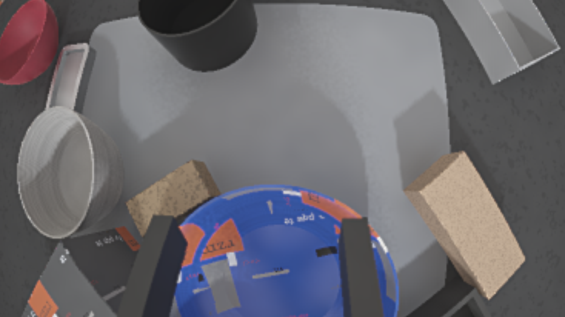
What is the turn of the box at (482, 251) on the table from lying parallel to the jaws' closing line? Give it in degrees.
about 54°
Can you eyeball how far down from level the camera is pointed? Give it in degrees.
about 84°
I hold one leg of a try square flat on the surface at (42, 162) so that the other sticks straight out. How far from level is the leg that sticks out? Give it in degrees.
about 11°
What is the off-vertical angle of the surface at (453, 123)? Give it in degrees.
about 87°
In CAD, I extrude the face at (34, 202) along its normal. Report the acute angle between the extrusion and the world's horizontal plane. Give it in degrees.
about 7°
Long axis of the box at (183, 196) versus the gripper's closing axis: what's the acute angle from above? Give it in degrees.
about 30°
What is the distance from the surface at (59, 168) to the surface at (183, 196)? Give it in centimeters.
about 16.6 cm
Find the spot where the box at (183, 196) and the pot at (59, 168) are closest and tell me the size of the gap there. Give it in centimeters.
about 1.8 cm
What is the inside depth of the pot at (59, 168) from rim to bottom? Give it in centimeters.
about 5.1 cm
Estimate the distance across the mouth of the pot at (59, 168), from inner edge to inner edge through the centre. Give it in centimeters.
about 10.6 cm
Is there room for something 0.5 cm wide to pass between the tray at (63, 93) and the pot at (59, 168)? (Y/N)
Y
